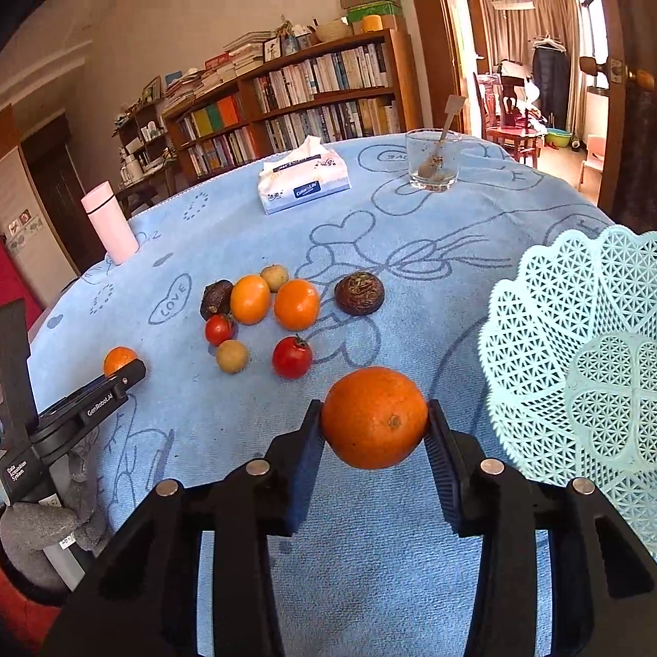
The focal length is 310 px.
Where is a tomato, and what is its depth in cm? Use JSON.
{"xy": [292, 357], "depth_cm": 20.2}
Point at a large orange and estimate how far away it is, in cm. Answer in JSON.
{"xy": [374, 416], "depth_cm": 9.8}
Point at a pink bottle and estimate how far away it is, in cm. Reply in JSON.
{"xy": [115, 233], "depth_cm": 40.4}
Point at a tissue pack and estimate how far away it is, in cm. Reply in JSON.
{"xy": [312, 172], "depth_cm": 37.8}
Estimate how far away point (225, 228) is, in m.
0.398
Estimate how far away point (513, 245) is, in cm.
26.7
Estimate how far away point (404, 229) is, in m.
0.315
